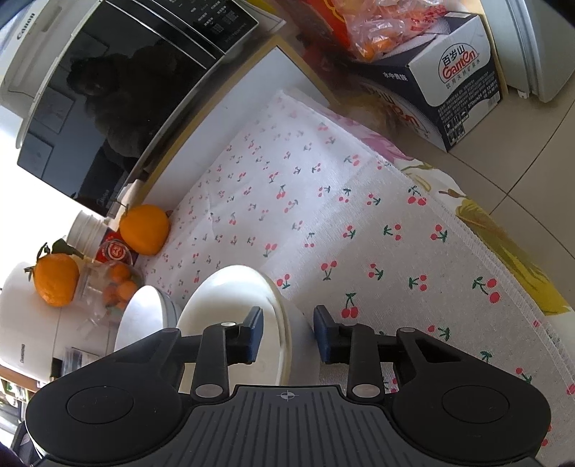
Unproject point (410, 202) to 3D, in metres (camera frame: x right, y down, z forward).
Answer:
(0.084, -0.030, 0.169)

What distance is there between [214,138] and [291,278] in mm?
364

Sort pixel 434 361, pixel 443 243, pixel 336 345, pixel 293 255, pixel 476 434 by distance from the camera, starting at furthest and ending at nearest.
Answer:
pixel 293 255
pixel 443 243
pixel 336 345
pixel 434 361
pixel 476 434

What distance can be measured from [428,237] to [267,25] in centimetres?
45.2

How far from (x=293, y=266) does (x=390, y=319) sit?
9.6 cm

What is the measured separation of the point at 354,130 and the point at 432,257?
0.539ft

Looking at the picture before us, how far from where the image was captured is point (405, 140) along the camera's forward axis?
1.952ft

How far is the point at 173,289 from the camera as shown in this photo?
1.186ft

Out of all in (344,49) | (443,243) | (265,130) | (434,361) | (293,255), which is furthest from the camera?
(344,49)

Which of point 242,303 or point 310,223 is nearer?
point 242,303

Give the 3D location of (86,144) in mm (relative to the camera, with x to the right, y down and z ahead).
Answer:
(-349, -177, 342)

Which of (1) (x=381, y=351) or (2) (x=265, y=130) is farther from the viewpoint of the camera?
(2) (x=265, y=130)

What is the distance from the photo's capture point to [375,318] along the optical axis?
6.17 inches

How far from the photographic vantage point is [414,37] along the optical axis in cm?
35.3

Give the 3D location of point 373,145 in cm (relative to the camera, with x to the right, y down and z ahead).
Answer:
(7.7, -9.1, 22.0)

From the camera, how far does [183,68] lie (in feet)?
1.082

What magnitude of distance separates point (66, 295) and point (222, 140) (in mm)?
409

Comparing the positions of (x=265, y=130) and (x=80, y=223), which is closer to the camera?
(x=265, y=130)

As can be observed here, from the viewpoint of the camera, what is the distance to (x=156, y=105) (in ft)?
1.160

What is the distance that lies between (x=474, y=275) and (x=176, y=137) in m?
0.508

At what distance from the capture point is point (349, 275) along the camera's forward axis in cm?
18.2

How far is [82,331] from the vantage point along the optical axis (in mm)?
388

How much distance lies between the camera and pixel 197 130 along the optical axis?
444 millimetres
